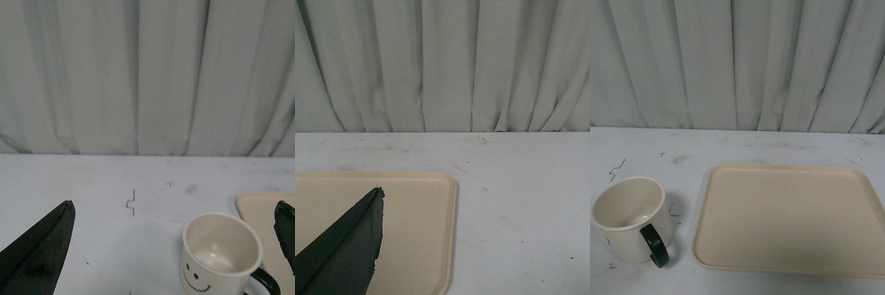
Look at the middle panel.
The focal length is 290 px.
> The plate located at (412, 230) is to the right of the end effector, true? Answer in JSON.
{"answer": false}
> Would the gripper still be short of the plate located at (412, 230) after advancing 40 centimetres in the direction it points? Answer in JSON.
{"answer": false}
